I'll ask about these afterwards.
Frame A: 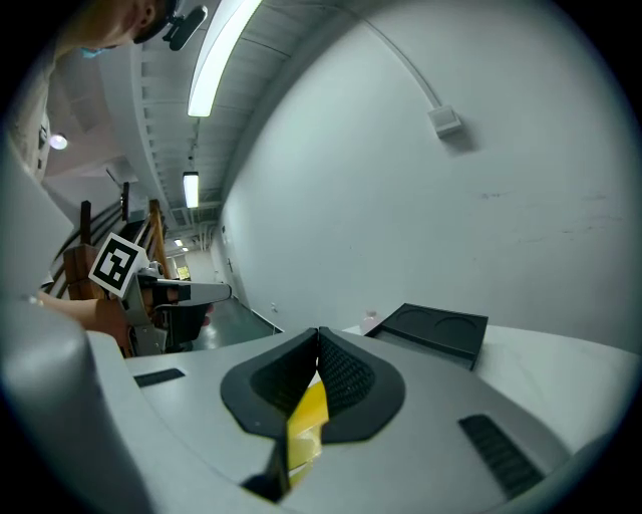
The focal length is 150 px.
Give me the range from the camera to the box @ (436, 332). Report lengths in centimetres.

22.2 centimeters

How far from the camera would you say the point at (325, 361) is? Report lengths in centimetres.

9.0 centimeters

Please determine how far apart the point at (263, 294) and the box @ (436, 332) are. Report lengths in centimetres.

190.9 centimeters

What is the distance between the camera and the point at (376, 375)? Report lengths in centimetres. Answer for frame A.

5.3 centimeters

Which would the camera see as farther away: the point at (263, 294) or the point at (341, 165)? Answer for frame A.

The point at (263, 294)

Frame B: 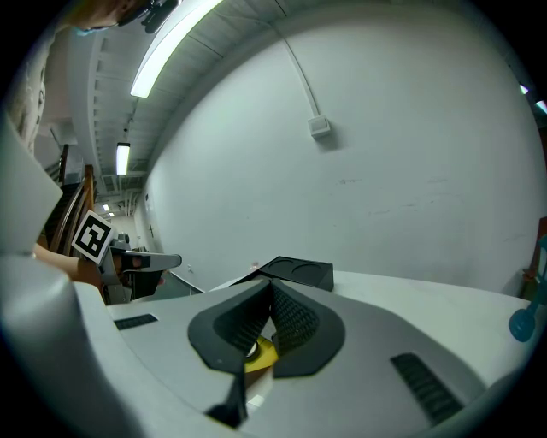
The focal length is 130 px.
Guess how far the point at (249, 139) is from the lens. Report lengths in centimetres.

71.1 centimeters

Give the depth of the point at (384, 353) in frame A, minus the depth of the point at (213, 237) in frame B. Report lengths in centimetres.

-98.2 centimeters

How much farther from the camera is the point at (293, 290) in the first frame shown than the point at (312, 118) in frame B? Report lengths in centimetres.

77.2 centimeters

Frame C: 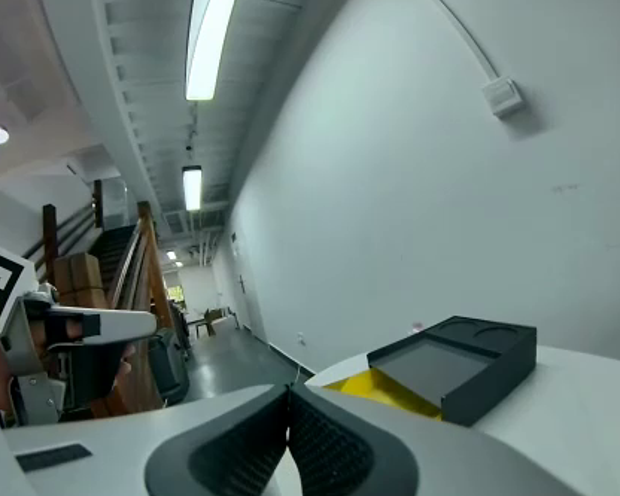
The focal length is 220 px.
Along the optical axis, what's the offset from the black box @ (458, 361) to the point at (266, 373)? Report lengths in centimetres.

195.6 centimeters

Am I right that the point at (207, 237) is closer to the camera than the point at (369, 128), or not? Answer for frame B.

No

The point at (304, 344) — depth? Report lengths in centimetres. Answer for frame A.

8.8 centimeters

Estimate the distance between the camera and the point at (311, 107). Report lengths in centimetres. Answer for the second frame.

50.2 centimeters

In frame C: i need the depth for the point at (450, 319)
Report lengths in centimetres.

46.2 centimeters

